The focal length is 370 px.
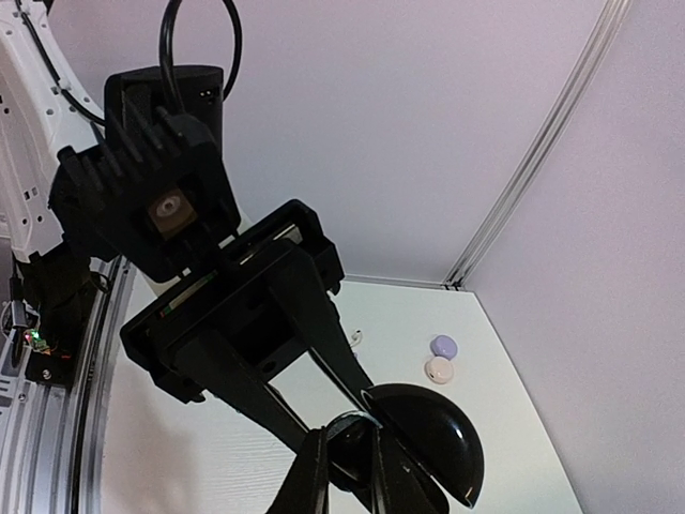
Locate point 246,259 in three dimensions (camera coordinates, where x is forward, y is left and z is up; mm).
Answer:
(145, 40, -2)

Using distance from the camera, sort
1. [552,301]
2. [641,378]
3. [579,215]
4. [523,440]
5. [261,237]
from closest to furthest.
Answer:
[261,237] → [641,378] → [523,440] → [579,215] → [552,301]

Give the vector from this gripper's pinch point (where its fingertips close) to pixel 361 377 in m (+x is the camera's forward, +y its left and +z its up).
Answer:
(0.026, -0.005, 0.012)

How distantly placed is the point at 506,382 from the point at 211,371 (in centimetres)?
64.4

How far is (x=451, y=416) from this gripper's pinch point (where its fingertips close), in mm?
30

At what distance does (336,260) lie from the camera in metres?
0.176

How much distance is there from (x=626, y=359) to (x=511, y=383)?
232mm

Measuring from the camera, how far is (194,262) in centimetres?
10.5

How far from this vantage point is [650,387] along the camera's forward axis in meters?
0.394

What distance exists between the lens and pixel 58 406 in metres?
0.319

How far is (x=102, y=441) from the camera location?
318 mm

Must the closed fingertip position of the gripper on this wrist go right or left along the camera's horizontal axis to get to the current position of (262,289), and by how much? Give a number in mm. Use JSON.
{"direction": "left", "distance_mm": 33}

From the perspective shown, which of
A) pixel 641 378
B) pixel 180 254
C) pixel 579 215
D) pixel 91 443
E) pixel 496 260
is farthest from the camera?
pixel 496 260

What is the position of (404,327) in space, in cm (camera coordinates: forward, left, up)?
(64.5, -10.8, -12.8)

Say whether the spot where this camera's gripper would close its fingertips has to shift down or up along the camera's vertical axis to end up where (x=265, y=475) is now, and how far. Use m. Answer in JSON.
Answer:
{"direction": "down", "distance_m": 0.205}

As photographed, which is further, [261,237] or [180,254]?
[261,237]

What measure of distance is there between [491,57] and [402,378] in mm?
542

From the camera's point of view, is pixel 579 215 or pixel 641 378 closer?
pixel 641 378

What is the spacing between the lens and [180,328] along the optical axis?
12.7cm

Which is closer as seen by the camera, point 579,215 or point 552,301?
point 579,215

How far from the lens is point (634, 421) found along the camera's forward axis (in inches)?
15.94

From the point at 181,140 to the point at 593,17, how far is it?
0.756 metres

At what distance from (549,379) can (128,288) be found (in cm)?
74.2

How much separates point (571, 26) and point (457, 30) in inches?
9.53

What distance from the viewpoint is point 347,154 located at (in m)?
0.583

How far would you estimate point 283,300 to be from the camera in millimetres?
130

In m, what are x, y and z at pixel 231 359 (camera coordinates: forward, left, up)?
(0.120, 0.039, -0.036)
